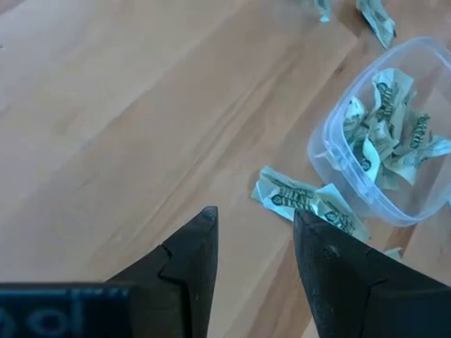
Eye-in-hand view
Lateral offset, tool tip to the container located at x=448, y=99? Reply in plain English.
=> The side offset from the fingertips to the container located at x=448, y=99 works out to 20.2 centimeters to the right.
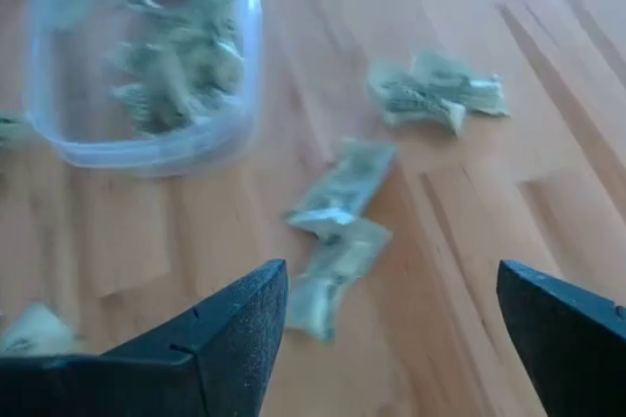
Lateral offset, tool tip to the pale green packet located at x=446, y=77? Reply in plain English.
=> The side offset from the fingertips to the pale green packet located at x=446, y=77 works out to 3.6 centimeters to the right.
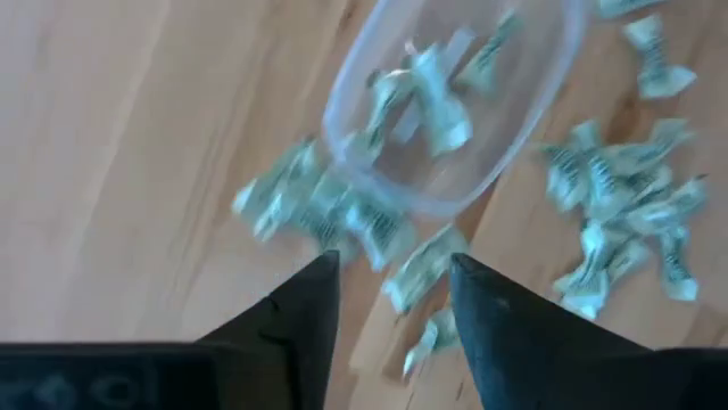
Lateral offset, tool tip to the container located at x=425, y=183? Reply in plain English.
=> The side offset from the fingertips to the container located at x=425, y=183 works out to 2.7 centimeters to the right.
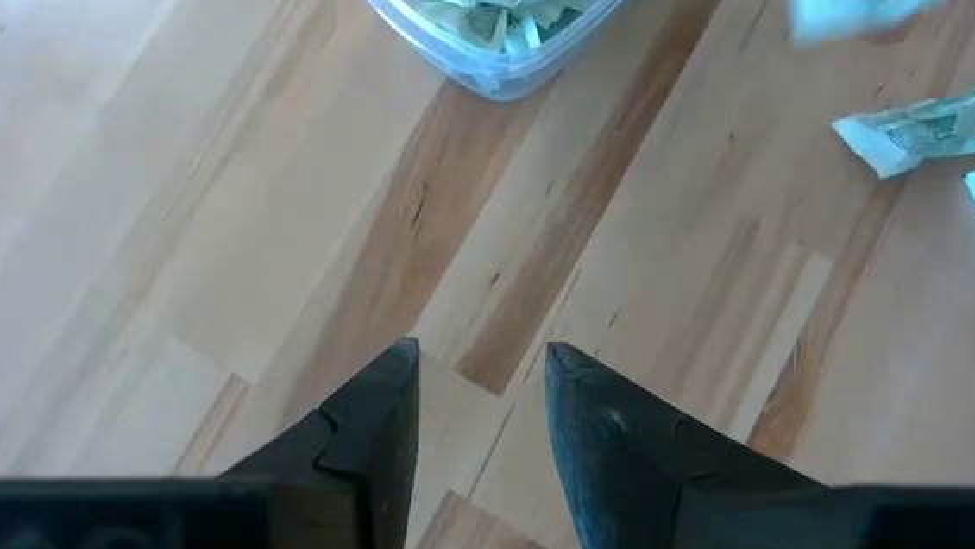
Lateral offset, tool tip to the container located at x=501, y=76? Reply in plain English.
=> The side offset from the fingertips to the container located at x=501, y=76 works out to 1.2 centimeters to the right.
